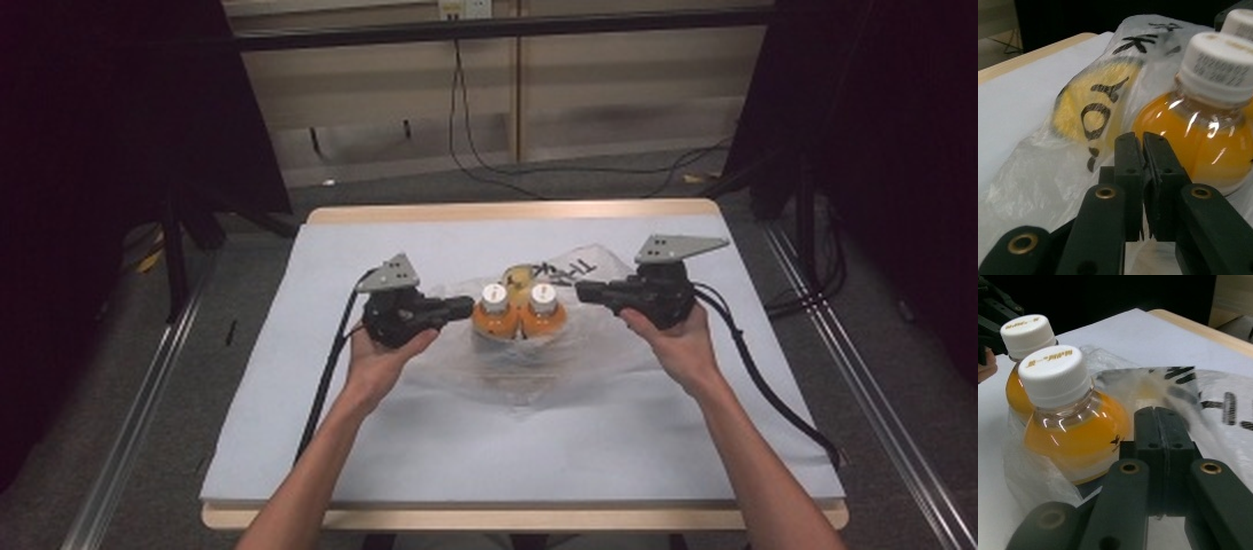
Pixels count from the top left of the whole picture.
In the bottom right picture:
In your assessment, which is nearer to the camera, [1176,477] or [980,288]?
[1176,477]

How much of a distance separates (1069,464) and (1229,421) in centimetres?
22.5

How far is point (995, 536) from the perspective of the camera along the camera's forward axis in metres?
0.23

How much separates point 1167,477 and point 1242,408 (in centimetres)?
25.8

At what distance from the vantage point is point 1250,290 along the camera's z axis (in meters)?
1.39

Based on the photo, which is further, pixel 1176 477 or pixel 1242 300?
pixel 1242 300

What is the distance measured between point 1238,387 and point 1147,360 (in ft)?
0.52

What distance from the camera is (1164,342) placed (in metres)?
0.46

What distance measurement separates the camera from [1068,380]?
0.10 m

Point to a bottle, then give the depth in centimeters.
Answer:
(1073, 430), 11.4 centimeters

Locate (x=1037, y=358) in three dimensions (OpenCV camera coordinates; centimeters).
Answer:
(-3.5, -2.4, 11.3)

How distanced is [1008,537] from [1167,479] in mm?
212

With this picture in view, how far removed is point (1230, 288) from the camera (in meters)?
1.47

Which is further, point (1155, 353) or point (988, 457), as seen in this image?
point (1155, 353)

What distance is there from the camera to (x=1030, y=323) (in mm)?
156

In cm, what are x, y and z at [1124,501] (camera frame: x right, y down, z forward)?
(0.2, 2.1, 5.8)

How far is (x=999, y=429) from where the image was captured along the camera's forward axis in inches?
13.82

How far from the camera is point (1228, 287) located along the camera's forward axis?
4.865 feet
